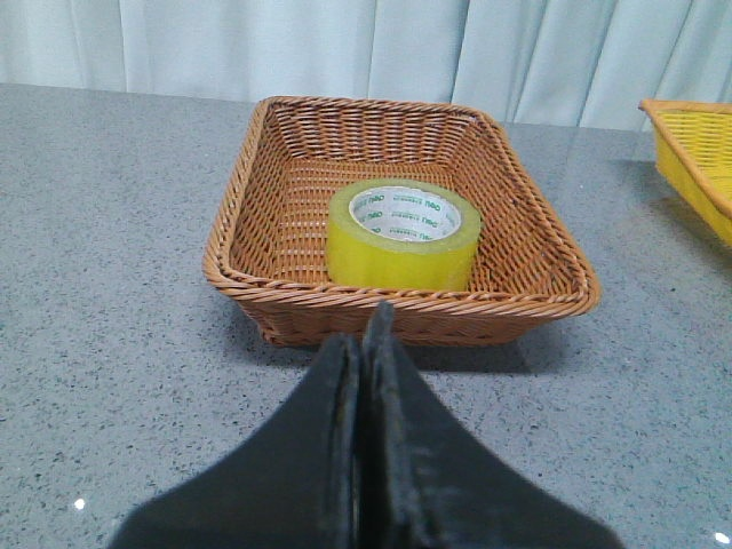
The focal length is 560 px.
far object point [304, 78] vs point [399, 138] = point [304, 78]
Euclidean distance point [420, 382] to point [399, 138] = 52.7 cm
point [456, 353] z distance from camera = 37.8 cm
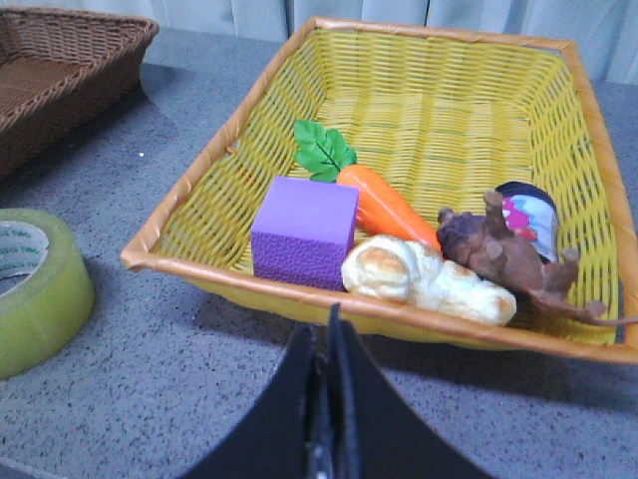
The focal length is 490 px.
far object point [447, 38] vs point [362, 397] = point [447, 38]
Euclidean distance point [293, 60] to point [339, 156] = 15.7 cm
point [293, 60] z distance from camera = 50.3 cm
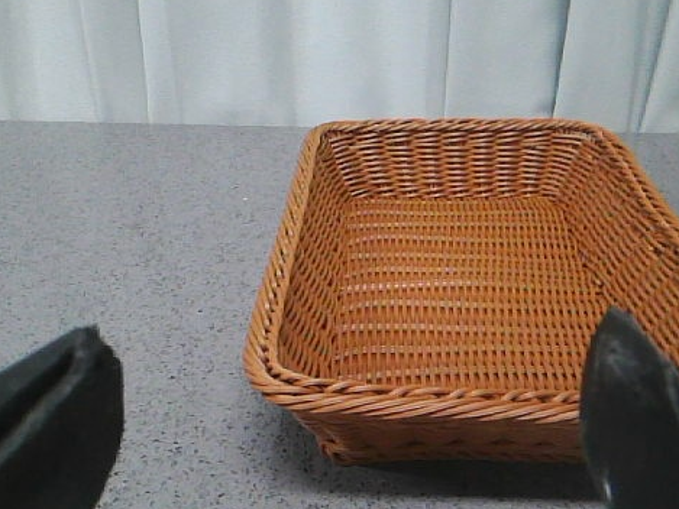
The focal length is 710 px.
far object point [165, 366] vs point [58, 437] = point [165, 366]
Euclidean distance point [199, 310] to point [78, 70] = 40.0 cm
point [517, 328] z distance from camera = 42.8 cm
